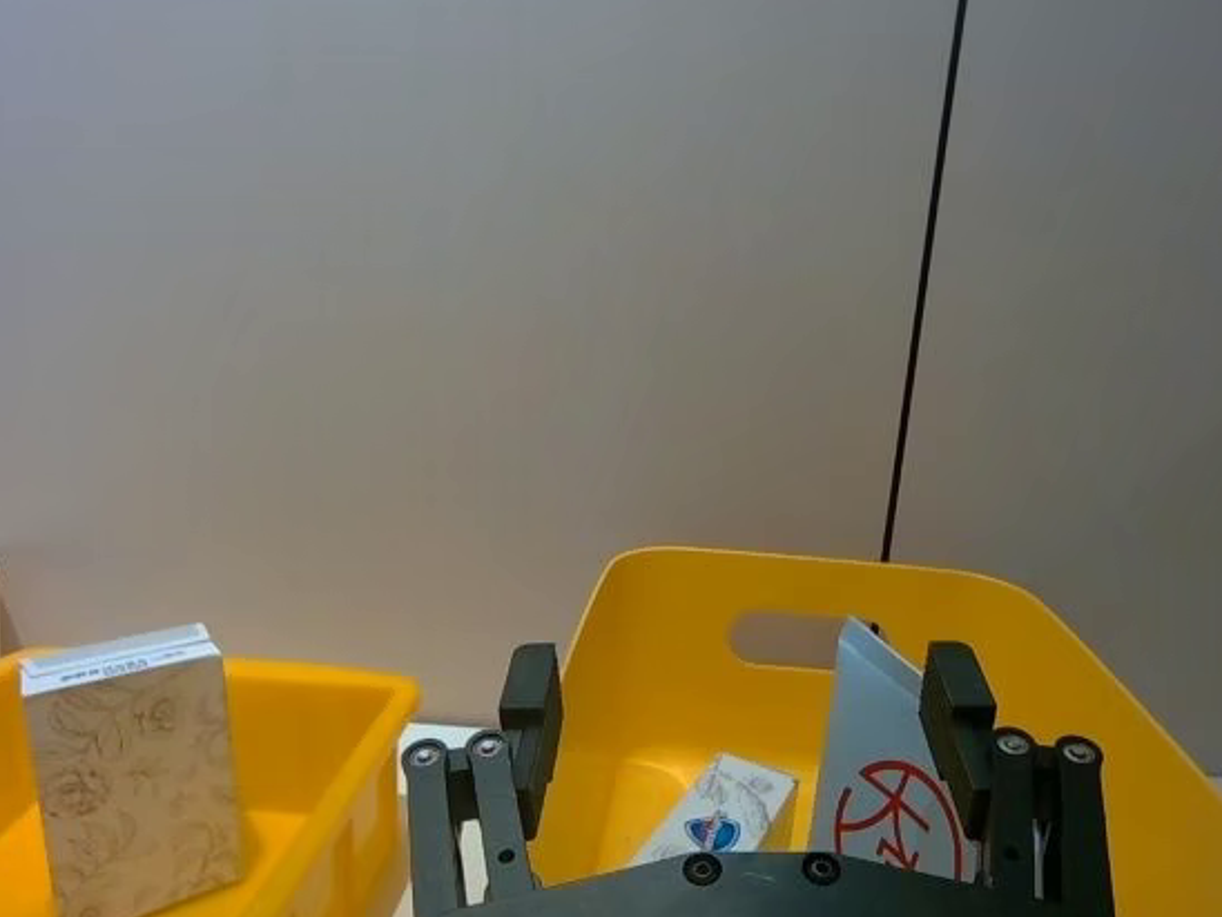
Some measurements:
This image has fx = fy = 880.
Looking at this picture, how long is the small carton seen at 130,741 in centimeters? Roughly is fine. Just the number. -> 10
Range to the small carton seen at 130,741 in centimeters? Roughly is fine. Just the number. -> 31
